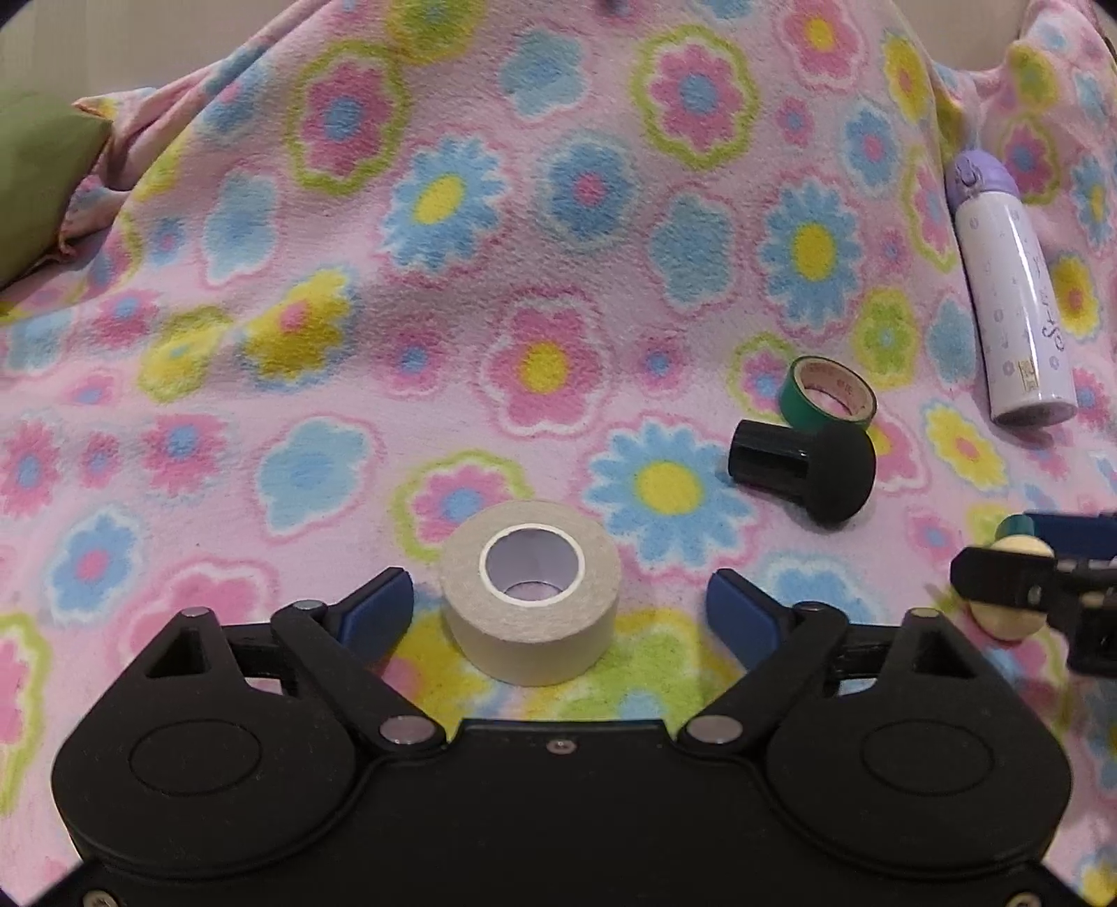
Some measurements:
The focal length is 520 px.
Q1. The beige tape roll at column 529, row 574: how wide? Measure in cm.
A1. 4.4 centimetres

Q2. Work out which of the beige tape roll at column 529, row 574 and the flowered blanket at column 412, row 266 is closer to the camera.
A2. the beige tape roll

